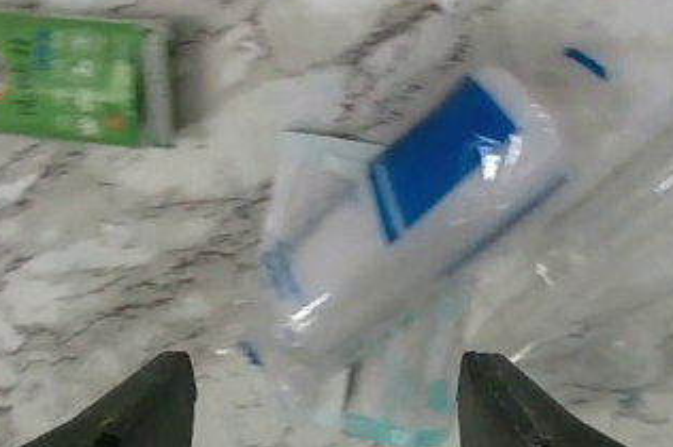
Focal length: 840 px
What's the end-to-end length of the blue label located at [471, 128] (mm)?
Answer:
Approximately 37 mm
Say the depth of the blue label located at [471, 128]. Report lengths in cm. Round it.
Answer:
Approximately 19 cm
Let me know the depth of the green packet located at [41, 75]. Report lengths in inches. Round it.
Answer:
Approximately 9 in
